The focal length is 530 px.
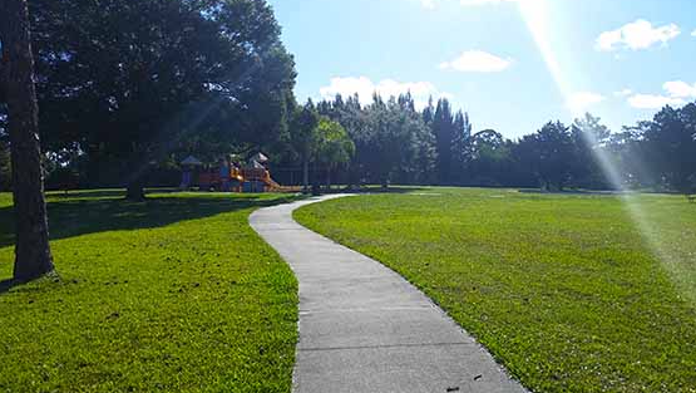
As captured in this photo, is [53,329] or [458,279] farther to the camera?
[458,279]

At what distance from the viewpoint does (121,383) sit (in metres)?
3.90

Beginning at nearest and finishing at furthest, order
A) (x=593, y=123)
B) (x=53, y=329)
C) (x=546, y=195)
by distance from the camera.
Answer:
(x=53, y=329) → (x=546, y=195) → (x=593, y=123)

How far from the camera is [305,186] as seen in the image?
37.6 metres

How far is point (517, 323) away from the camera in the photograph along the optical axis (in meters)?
5.31

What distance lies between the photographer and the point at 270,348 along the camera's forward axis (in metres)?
4.61

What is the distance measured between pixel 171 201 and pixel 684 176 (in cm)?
5967

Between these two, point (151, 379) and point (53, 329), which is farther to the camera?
point (53, 329)

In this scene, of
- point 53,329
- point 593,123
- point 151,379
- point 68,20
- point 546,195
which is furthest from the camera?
point 593,123

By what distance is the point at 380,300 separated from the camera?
6.30m

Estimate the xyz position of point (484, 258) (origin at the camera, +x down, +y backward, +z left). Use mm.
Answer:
(1097, -9429, -2441)

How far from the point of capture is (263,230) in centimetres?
1408

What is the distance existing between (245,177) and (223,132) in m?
17.5

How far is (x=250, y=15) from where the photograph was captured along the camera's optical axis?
27.3 m

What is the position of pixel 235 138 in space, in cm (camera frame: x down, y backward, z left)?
(-300, -2761, 587)

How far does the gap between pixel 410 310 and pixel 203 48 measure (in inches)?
887

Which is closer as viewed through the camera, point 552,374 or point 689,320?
point 552,374

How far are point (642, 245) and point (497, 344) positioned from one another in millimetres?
8297

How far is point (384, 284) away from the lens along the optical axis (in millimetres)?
7205

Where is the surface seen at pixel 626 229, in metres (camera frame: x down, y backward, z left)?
(0.91, -14.73, -7.79)

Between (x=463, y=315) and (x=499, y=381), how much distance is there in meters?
1.64

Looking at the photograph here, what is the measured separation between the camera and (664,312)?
578 cm

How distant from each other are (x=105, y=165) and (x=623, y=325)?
49.0m
